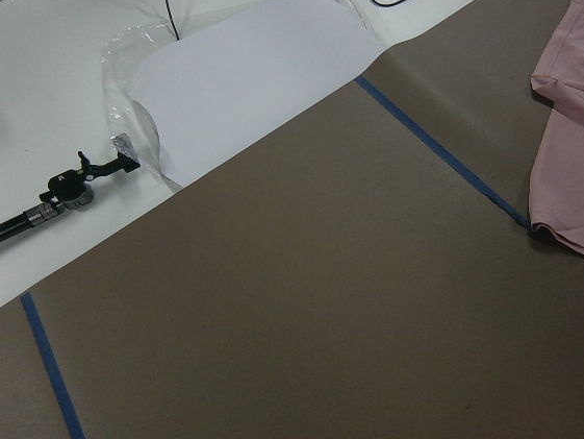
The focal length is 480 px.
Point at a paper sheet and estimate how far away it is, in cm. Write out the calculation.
Position in the image: (219, 89)
Opposite edges: (157, 128), (345, 6)
Size in the image = √((345 − 157)² + (128 − 6)²) = 224 px
Physical size ≈ 33.5 cm
Distance from the camera = focal length × physical size / size in the image = 480 × 33.5 / 224 = 71.8 cm
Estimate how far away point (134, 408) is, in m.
0.393
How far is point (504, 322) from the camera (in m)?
0.391
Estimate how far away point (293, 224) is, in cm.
46.1
